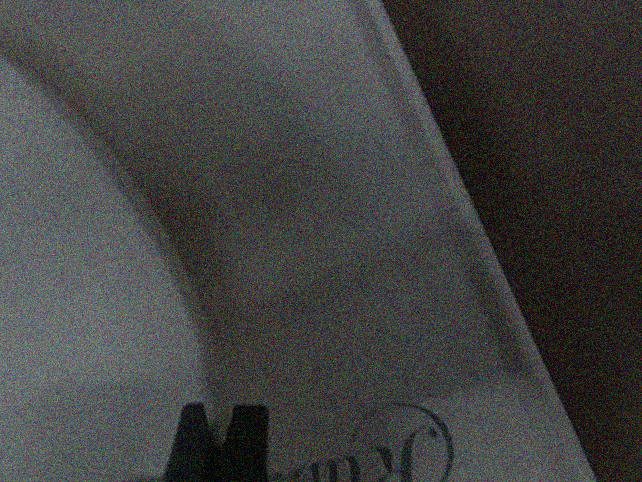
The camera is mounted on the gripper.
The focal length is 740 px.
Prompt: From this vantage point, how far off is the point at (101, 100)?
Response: 18.8cm

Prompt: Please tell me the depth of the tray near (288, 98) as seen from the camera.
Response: 17.5cm

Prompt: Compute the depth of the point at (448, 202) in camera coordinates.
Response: 17.0cm

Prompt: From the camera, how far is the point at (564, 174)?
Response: 16.4cm

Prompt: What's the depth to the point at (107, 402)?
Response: 19.6cm

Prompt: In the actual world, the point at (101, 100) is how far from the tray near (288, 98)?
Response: 5.2cm

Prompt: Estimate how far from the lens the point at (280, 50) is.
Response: 17.2cm

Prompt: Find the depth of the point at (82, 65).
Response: 18.7cm

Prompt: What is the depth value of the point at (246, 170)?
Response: 18.3cm

